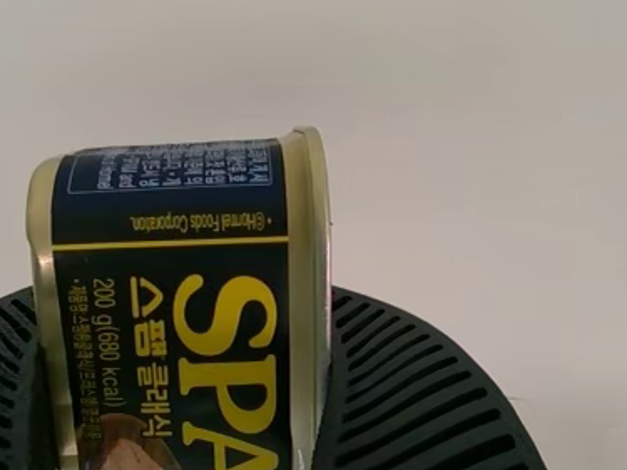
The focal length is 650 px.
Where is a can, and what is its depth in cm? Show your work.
Location: (183, 253)
Endpoints: (51, 388), (327, 362)
Span in the image = √((327 - 51)² + (388 - 362)²) = 277 px
True span ≈ 4.7 cm
Distance = focal length × true span / span in the image = 650 × 4.7 / 277 = 11.0 cm
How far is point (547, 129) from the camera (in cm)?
43.3
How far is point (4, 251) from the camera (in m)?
0.322
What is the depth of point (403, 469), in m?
0.083
